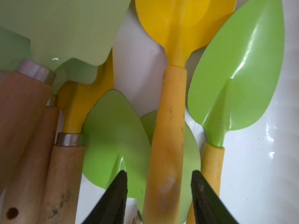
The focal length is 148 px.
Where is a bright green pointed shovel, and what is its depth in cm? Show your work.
Position in the image: (239, 69)
Edges: (198, 62), (270, 102)
Apparent size = √((270 - 198)² + (102 - 62)²) = 82 px
Real size ≈ 6.4 cm
Depth = focal length · real size / apparent size = 148 · 6.4 / 82 = 11.6 cm
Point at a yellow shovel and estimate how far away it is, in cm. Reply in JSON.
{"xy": [171, 103], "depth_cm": 9.8}
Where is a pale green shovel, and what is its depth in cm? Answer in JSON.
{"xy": [56, 17], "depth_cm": 8.6}
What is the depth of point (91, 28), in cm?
9.1
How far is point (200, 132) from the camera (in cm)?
13.2
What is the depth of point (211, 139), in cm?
12.3
